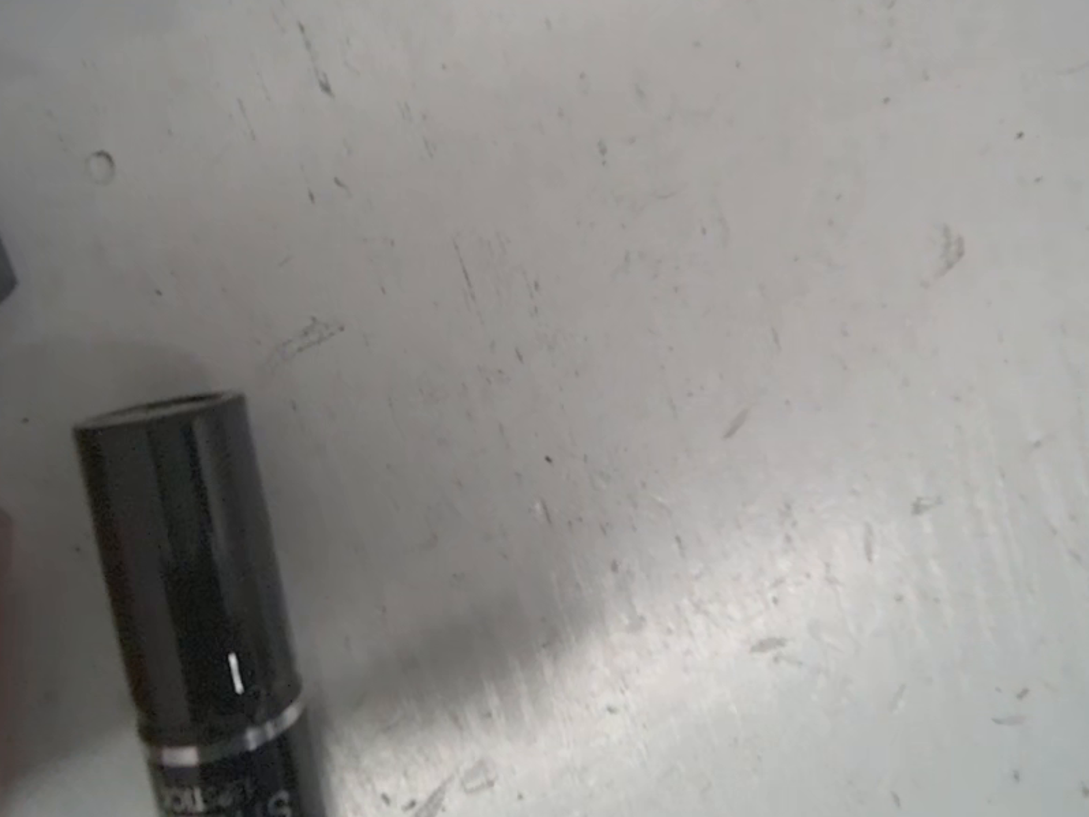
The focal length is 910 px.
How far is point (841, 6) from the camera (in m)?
0.136
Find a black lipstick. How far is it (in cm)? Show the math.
Position in the image: (163, 458)
Opposite edges: (141, 730), (303, 697)
Size in pixels = √((303 - 141)² + (730 - 697)²) = 165 px
Actual size ≈ 2.0 cm
Distance = focal length × actual size / size in pixels = 910 × 2.0 / 165 = 11.0 cm
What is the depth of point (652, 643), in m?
0.143
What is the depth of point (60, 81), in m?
0.116
